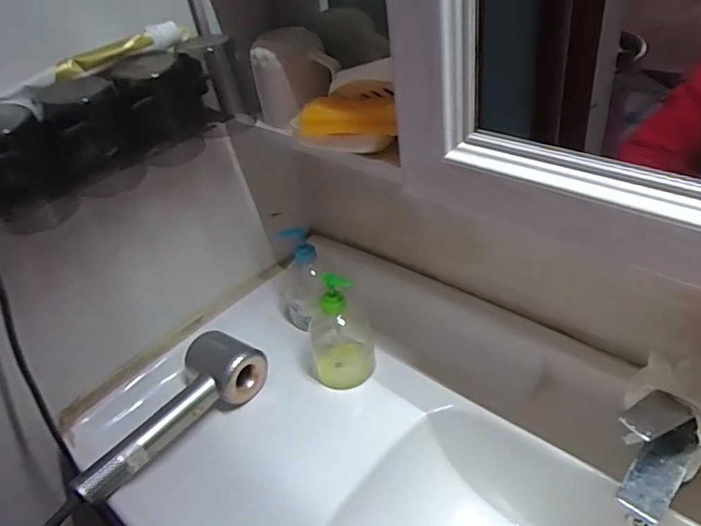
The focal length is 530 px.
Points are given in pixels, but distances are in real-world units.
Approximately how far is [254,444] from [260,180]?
1.258ft

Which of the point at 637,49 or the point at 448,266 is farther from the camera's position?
the point at 637,49

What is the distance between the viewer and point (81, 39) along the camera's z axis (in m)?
0.786

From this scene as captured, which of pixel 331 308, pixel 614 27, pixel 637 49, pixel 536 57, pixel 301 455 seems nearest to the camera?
pixel 331 308

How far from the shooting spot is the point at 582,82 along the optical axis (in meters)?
1.727

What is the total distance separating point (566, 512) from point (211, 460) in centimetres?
46.2

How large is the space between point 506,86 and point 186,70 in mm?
1232

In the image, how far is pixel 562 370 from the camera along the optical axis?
2.099 ft

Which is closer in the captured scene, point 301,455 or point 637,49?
point 301,455

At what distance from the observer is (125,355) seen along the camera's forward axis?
79.9cm

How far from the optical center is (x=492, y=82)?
5.021 feet

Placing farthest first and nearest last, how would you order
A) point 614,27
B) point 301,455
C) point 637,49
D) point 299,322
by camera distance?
point 637,49, point 614,27, point 299,322, point 301,455

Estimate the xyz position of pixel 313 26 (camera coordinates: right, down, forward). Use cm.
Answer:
(-5.1, -32.7, 73.3)

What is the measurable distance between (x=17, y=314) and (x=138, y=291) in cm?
17.9

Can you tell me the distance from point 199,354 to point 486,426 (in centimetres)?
39.4

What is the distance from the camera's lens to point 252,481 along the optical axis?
2.342 feet

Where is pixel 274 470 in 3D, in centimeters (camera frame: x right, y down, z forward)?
(-10.3, 28.3, 72.4)

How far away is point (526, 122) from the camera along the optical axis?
1667 millimetres

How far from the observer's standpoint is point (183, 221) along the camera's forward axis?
0.734m

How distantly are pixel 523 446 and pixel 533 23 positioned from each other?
50.74 inches

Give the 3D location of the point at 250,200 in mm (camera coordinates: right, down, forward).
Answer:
(-151, -96, 818)

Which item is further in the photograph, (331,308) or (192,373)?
(192,373)

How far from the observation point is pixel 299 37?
0.606m
